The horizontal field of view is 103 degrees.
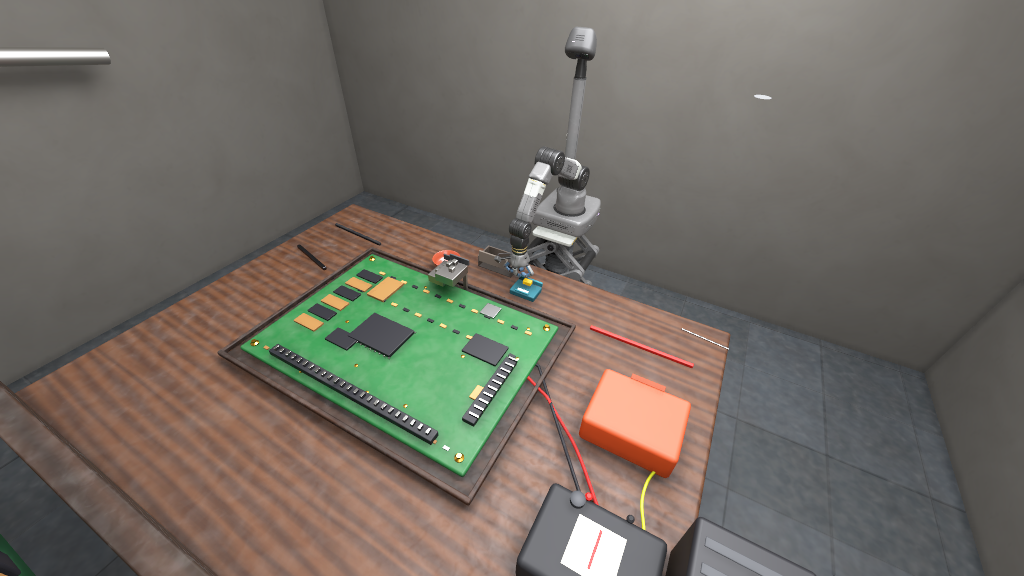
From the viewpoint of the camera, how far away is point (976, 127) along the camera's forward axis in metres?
1.720

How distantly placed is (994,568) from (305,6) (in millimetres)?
4561

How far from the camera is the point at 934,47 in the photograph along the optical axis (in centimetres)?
165.2

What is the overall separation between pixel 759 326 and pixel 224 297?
2.871 metres

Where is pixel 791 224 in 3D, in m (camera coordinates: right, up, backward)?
(1.529, 0.347, -2.260)

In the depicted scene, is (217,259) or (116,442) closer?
(116,442)

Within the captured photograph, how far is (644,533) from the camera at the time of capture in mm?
911

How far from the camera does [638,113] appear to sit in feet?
7.605

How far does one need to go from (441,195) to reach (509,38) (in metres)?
1.321

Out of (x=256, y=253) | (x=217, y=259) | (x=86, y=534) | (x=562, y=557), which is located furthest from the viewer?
(x=256, y=253)

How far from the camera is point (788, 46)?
186.0 cm

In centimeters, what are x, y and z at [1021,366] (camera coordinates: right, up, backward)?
(217.7, -33.5, -176.5)

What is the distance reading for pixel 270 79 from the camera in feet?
9.046

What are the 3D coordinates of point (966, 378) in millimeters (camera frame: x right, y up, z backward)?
(2243, -447, -2039)

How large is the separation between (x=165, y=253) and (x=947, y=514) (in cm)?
423.5

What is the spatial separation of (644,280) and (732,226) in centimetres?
68.3

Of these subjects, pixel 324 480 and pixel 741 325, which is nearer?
pixel 324 480

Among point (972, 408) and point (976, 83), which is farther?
point (972, 408)

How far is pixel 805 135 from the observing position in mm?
2011

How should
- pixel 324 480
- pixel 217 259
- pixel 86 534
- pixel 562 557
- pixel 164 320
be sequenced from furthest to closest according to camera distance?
1. pixel 217 259
2. pixel 86 534
3. pixel 164 320
4. pixel 324 480
5. pixel 562 557

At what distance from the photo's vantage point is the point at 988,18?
5.077ft

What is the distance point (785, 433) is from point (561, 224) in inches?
59.90

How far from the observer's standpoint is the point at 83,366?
1.331 meters
